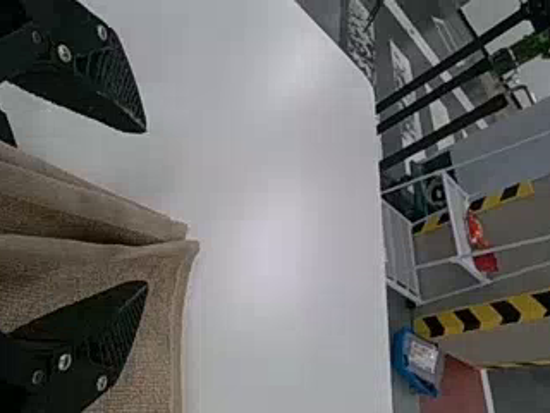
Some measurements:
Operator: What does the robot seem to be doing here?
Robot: It seems to be handling or folding a brown cloth on a white table.
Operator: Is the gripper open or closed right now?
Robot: Open
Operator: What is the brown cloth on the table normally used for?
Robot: Drying or wiping things
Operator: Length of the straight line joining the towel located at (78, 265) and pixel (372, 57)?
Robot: 12 ft
